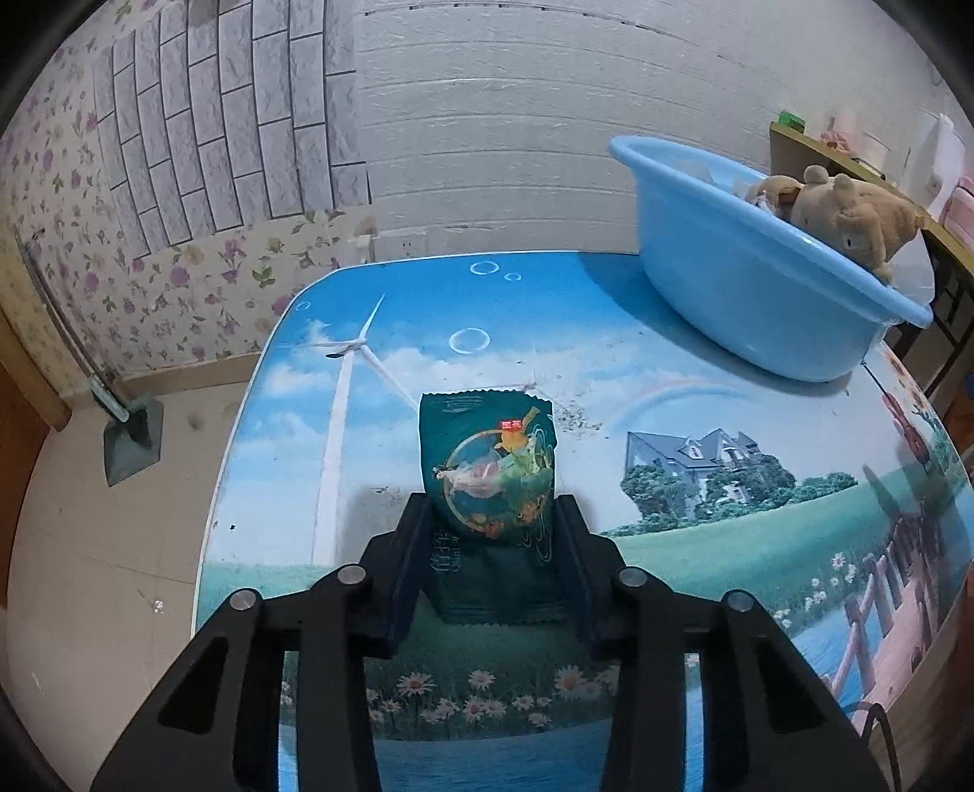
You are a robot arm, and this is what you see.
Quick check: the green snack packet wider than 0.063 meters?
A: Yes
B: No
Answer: B
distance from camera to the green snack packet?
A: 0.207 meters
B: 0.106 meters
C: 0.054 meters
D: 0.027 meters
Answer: B
